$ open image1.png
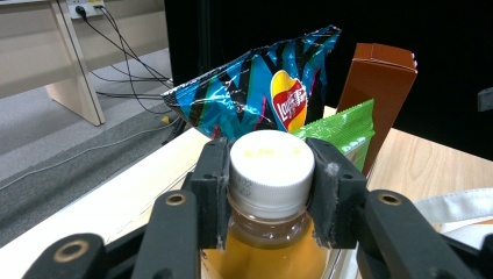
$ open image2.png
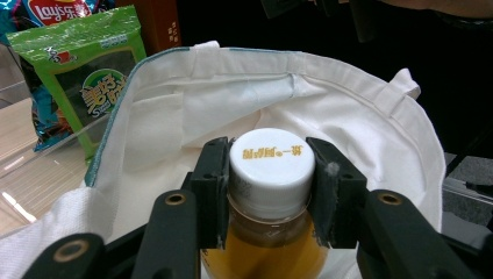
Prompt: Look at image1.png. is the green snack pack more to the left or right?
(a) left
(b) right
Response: (b)

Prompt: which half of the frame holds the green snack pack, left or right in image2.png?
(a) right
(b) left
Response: (b)

